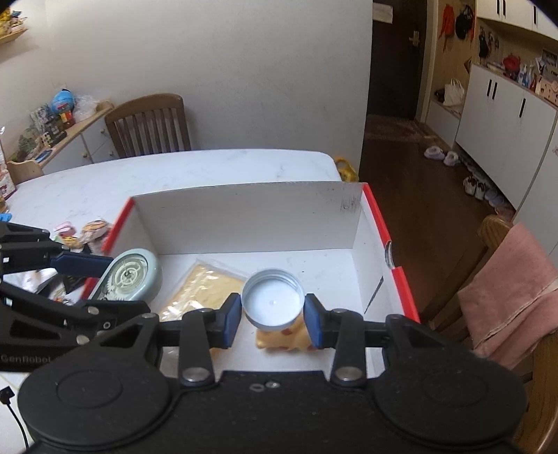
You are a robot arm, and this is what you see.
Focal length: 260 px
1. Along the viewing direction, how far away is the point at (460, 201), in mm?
About 1540 millimetres.
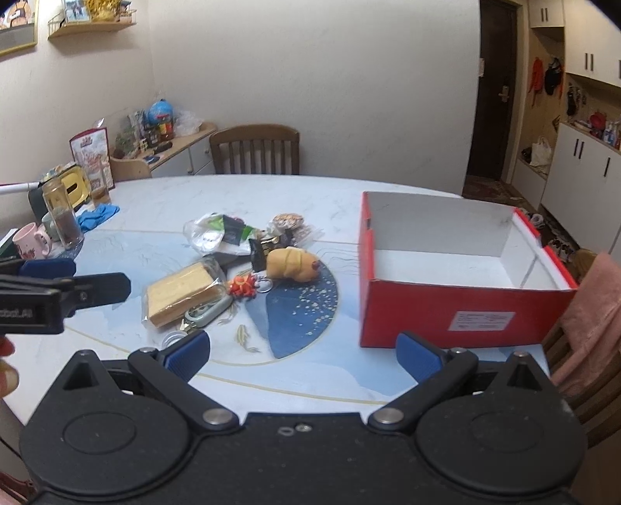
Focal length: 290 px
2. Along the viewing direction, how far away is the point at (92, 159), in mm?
About 741 millimetres.
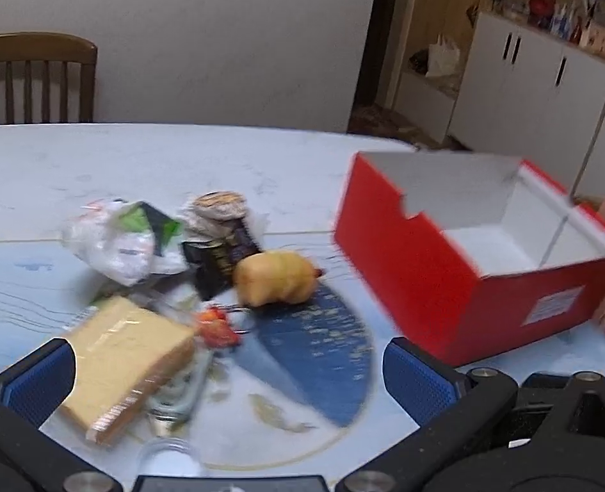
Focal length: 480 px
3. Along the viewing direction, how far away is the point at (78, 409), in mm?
About 262 millimetres.
